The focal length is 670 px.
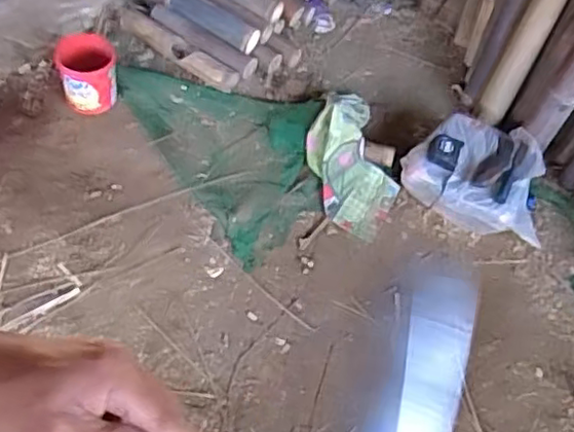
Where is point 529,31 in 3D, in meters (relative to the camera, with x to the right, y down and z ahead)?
(0.640, -0.486, 1.747)

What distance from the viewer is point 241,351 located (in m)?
1.462

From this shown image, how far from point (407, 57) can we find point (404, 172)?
0.484 meters

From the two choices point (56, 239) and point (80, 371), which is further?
point (56, 239)

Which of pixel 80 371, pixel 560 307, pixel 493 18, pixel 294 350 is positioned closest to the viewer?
pixel 80 371

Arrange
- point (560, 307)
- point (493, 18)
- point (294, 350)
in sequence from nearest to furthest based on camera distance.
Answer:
point (294, 350) < point (560, 307) < point (493, 18)

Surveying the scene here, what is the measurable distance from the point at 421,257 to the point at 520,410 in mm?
413

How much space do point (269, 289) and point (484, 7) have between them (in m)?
1.020

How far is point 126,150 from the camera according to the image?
5.514 ft

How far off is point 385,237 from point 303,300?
0.276 m

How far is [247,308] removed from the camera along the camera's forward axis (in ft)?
4.960

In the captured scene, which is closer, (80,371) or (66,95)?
(80,371)

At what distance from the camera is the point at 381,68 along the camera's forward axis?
1.926m

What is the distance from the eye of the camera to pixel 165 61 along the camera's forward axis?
180.2 centimetres

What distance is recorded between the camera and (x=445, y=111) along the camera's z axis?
1.869m

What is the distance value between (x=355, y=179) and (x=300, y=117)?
21.7 centimetres

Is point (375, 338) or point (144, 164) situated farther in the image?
point (144, 164)

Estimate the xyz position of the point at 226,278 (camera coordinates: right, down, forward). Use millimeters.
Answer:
(-140, 144, 1544)

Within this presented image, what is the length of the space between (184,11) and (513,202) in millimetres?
1008

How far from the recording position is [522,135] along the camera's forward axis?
1.732 m

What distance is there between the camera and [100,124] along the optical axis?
169.7cm

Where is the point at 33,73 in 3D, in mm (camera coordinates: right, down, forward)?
(-666, -373, 1765)

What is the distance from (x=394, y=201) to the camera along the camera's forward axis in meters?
1.673
